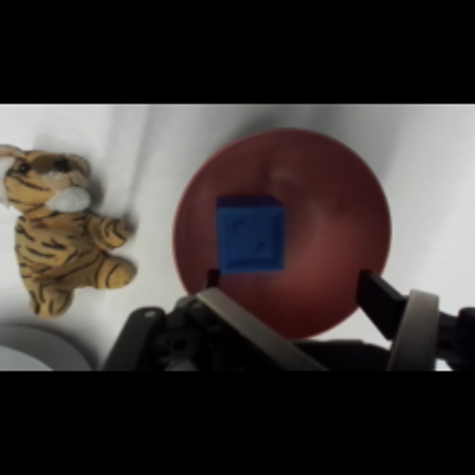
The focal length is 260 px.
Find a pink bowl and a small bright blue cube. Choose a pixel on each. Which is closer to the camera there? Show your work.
Pink bowl: at (338, 219), depth ≈ 24.7 cm
Small bright blue cube: at (251, 232), depth ≈ 20.1 cm
Comparison: 20.1 < 24.7
Answer: small bright blue cube
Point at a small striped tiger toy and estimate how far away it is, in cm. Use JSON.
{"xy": [62, 249], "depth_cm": 18.6}
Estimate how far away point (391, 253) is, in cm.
27.8
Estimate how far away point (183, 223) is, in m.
0.206
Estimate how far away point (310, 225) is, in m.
0.260
